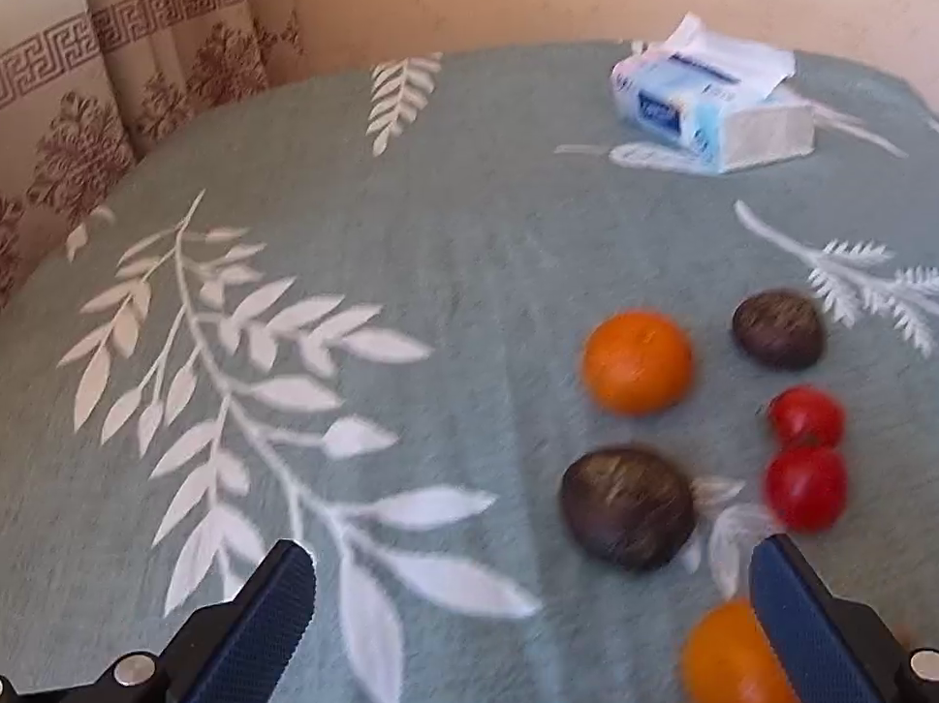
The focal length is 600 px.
(1) If this photo were rotated 180 degrees, which side would the dark wrinkled passion fruit at <626, 503> be on, right or left?
A) left B) right
Solution: A
(2) If the left half of the photo were blacked out, could you still see the large orange at <637, 363>?
A) no B) yes
Solution: B
(3) If a sorter got both items wrong, which would it have put in the 'small' bin: the tissue box at <707, 92> or the large orange at <637, 363>?
A) the tissue box B) the large orange
Solution: A
(4) Standing equally far from each, which of the tissue box at <707, 92> or the dark wrinkled passion fruit at <626, 503> would call for the longer focal length to fill the shot?
A) the dark wrinkled passion fruit B) the tissue box
Solution: A
(5) If this photo were rotated a quarter turn clockwise, which part would the dark wrinkled passion fruit at <626, 503> end up in, top or bottom?
A) top B) bottom
Solution: B
